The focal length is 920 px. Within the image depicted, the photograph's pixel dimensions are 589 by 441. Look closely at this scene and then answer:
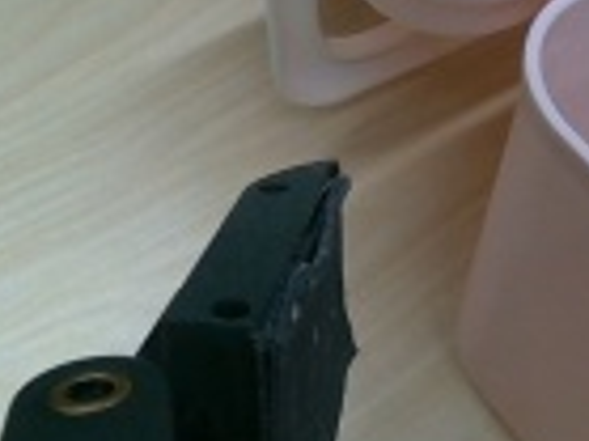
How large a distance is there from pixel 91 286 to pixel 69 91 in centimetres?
7.5

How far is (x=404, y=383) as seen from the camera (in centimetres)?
26.6

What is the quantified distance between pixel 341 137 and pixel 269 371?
24.0 centimetres

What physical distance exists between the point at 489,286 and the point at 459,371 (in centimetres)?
5.5

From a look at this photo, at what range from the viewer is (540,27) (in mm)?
168

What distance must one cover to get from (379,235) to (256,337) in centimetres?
21.9

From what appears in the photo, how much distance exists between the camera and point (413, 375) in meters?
0.268

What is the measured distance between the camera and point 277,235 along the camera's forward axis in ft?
0.297

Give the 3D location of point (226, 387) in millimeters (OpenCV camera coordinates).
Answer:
(-5, 13, 77)

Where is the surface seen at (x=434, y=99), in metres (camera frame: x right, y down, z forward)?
(0.050, -0.043, 0.321)

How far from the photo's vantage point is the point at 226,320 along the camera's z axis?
0.079m

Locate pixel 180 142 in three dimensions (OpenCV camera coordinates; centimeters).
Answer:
(-3.6, -2.6, 31.2)

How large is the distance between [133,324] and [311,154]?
0.260 feet

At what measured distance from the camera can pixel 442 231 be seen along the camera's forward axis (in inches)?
11.53

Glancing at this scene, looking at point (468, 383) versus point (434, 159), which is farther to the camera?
point (434, 159)

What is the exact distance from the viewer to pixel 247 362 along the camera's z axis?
76 mm

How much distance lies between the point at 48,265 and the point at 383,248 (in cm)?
9.9

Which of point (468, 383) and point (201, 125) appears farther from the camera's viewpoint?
point (201, 125)

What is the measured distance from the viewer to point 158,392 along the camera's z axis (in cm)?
7.3

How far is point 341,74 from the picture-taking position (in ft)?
0.979
